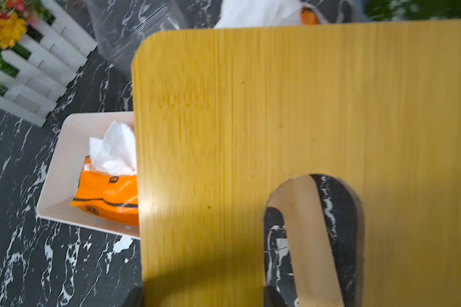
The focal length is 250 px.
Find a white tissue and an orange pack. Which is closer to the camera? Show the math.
White tissue: at (113, 152), depth ≈ 27.1 cm
Orange pack: at (105, 196), depth ≈ 30.4 cm
Depths: 27.1 < 30.4
Answer: white tissue
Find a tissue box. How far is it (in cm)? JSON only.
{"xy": [85, 126], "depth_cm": 35.8}
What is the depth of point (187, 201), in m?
0.088
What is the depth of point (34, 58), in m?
0.468
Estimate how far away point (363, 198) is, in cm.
8.4
